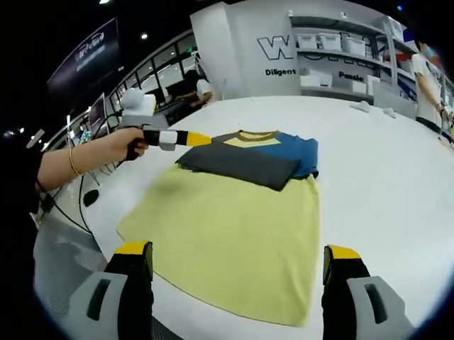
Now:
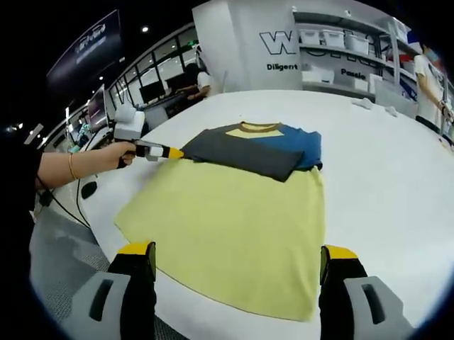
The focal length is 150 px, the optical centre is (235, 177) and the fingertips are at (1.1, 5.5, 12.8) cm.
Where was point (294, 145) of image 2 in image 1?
[290, 153]
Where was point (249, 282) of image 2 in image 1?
[244, 288]
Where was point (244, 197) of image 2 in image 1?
[241, 206]
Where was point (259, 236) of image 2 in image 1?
[255, 243]
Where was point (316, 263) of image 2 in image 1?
[310, 268]
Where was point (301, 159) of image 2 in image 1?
[297, 168]
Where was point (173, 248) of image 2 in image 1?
[173, 255]
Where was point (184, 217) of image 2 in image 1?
[184, 225]
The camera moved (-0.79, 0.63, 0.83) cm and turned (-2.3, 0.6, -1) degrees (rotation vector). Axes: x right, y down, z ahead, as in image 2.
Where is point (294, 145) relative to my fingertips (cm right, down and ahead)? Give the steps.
Match in image 1: (290, 153)
Lens distortion: small
Without the rotation = (290, 153) rotated by (2.3, -0.6, 1) degrees = (289, 148)
Disparity in x = 289 - 294 = -5 px, too small to triangulate
Depth by eye: about 30.8 cm
Right of the camera: about 13.0 cm
Down from the camera: about -7.0 cm
From the fingertips = (right, down, depth) - fingertips = (13.0, -7.0, 30.8) - (1.1, 5.5, 12.8) = (11.9, -12.5, 18.0) cm
If I closed now, would that point be between the fingertips? no
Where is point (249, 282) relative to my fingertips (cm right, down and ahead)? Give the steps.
Match in image 1: (244, 288)
Lens distortion: too large to triangulate
Depth by eye: about 13.6 cm
Right of the camera: about 1.6 cm
Down from the camera: about 11.7 cm
From the fingertips = (right, down, depth) - fingertips = (1.6, 11.7, 13.6) - (1.1, 5.5, 12.8) = (0.5, 6.2, 0.8) cm
If I closed now, would that point be between the fingertips? no
